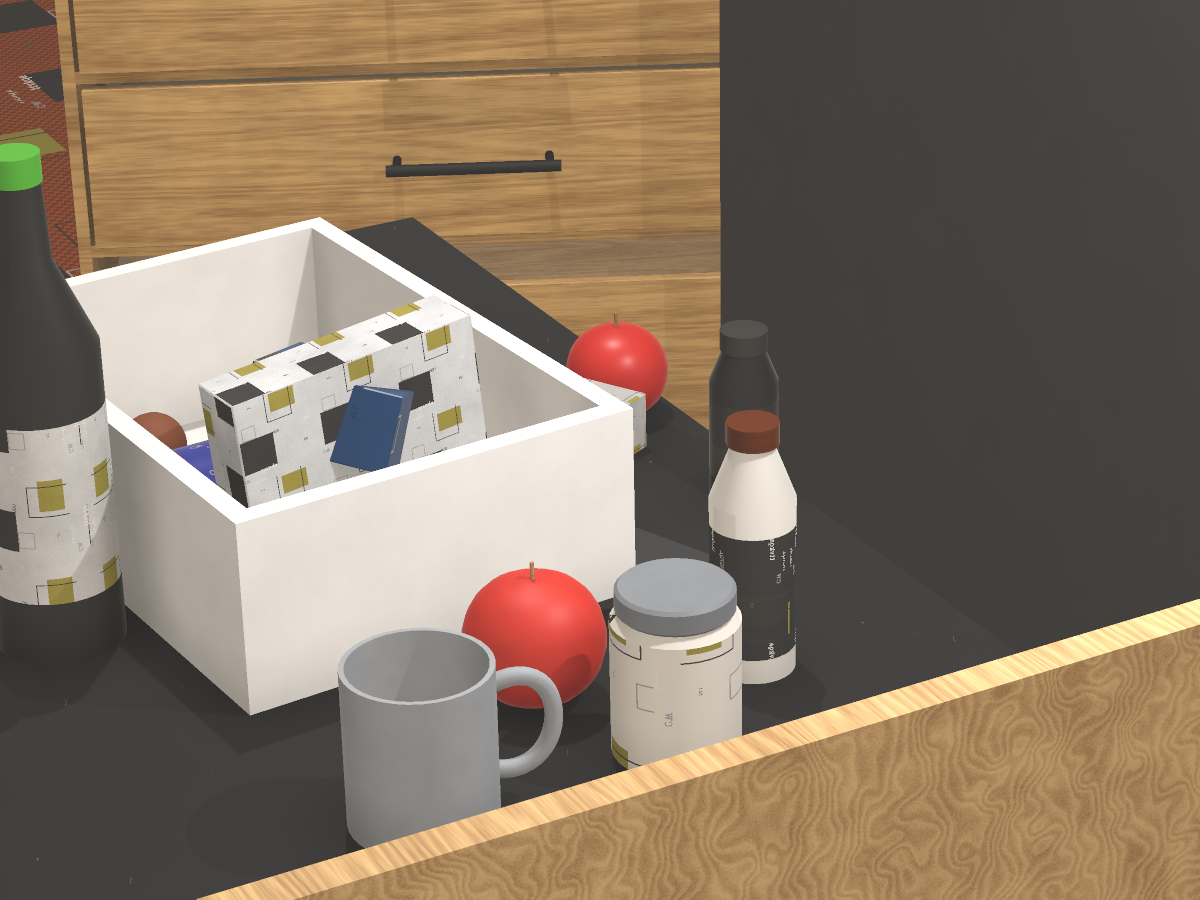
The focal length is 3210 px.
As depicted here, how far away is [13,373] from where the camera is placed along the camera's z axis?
5.830 ft

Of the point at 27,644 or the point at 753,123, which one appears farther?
the point at 753,123

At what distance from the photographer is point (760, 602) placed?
70.81 inches

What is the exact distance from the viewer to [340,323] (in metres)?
2.146

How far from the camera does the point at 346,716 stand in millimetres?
1649

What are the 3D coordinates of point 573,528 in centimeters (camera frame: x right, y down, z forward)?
(-1.6, 4.6, 188.2)

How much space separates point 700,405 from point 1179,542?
835 millimetres

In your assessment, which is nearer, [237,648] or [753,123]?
[237,648]

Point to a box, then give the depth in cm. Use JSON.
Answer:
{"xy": [311, 391], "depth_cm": 184.9}

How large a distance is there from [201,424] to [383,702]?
0.564 meters

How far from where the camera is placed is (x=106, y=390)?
6.900ft

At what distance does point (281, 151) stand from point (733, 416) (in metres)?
1.212

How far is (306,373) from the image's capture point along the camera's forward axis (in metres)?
1.849

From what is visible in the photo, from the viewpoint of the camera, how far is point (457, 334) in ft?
6.217

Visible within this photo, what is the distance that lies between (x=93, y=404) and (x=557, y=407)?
11.17 inches

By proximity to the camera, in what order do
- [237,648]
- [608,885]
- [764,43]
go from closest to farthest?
[608,885]
[237,648]
[764,43]

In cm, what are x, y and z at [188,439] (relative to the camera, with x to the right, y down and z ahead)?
(-27.2, -0.7, 212.5)

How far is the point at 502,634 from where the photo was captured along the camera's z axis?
176.0 cm

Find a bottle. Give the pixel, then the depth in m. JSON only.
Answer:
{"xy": [51, 447], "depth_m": 1.798}
